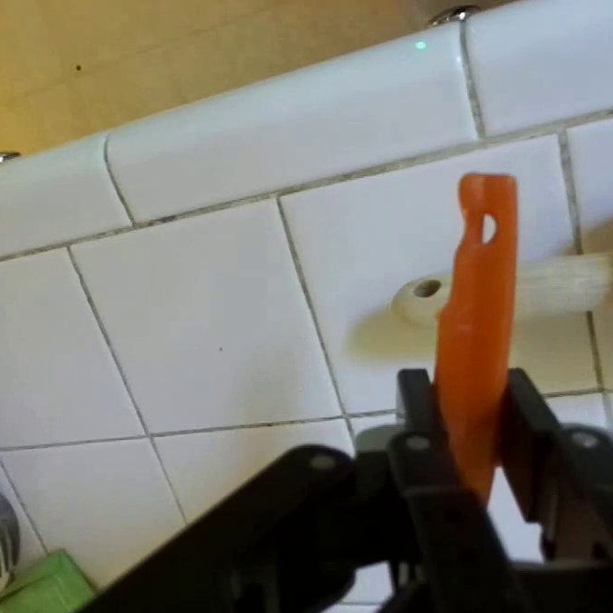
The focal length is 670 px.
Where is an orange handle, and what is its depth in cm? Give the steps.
Location: (475, 317)
Edges: (438, 332), (509, 340)
Size in pixels = √((509 − 438)² + (340 − 332)²) = 71 px
True size ≈ 1.6 cm
Distance = focal length × true size ÷ size in pixels = 670 × 1.6 ÷ 71 = 15.1 cm
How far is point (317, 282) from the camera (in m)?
0.284
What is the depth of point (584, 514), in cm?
10.8
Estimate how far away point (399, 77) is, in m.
0.241
